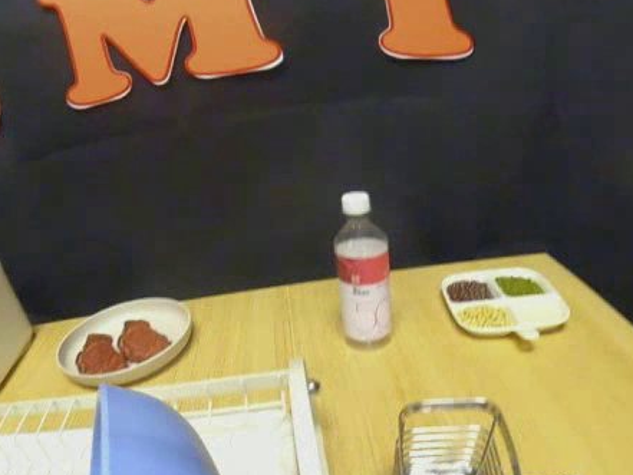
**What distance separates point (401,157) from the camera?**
The camera is 71.1 cm from point (401,157).

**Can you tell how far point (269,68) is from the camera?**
Point (269,68) sits about 65.7 cm away.

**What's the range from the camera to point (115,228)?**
About 73.6 cm.

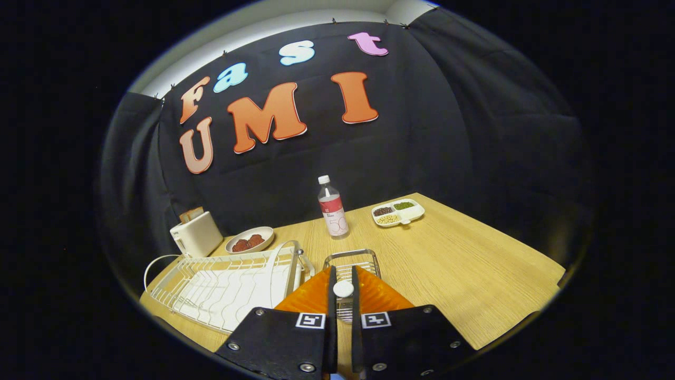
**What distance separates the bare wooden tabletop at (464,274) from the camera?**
The camera is 20.8 cm from the bare wooden tabletop at (464,274).

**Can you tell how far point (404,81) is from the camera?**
Point (404,81) sits about 56.0 cm away.

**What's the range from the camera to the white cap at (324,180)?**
About 42.2 cm.

